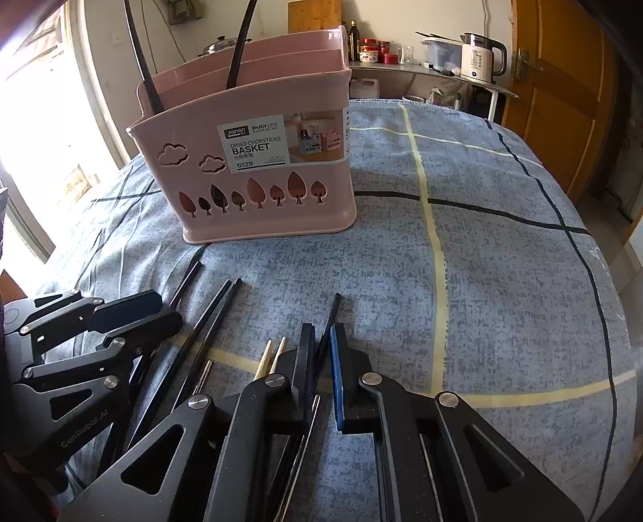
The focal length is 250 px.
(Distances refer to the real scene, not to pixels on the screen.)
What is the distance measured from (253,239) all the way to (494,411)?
0.19m

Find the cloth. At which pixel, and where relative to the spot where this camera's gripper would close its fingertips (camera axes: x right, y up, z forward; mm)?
(502, 281), offset (119, 29, 1)

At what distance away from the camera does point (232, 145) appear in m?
0.12

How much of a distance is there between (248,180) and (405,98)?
1404 mm

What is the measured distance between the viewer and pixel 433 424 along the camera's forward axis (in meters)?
0.06

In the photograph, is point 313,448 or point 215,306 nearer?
point 313,448

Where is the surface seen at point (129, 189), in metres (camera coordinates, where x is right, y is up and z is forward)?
(-0.288, 0.122, 0.277)

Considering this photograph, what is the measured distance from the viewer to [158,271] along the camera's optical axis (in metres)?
0.17

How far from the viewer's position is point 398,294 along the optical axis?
0.14 m

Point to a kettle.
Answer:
(477,56)

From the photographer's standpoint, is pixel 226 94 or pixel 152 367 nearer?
pixel 226 94

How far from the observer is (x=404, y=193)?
7.62 inches

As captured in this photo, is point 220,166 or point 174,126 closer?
point 174,126

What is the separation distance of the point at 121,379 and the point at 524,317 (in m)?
0.22

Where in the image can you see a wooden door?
(562,81)

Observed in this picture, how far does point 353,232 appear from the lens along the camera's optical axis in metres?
0.17

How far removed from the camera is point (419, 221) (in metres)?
0.17

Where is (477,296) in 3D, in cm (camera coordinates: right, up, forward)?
(9.5, -1.6, 12.7)

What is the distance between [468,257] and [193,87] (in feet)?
0.74

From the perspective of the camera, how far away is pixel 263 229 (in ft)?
0.58
